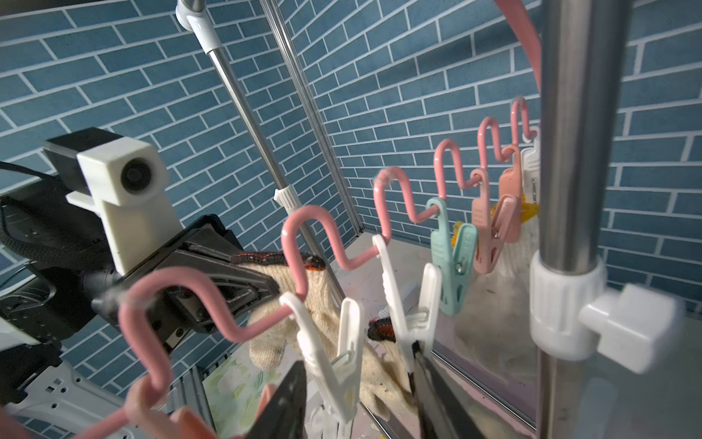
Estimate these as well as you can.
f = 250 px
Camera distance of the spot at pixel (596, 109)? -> About 7.7 centimeters
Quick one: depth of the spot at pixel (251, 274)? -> About 17.4 centimeters
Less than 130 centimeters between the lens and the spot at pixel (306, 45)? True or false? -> True
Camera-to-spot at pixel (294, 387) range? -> About 7.8 centimeters
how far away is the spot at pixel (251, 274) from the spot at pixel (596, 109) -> About 18.9 centimeters
